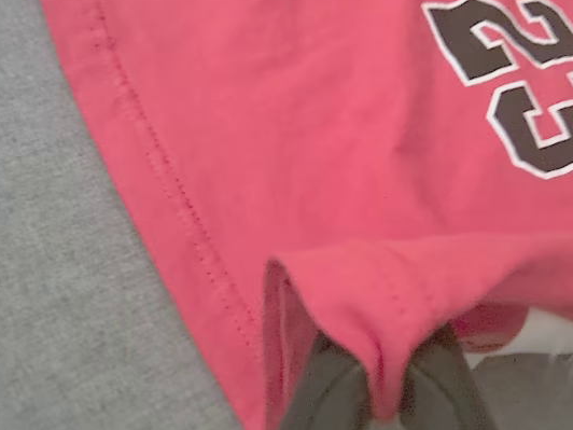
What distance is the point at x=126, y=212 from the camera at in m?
About 0.165 m.
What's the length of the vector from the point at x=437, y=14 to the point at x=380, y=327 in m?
About 0.178 m.
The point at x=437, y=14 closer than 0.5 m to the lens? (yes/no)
Yes.
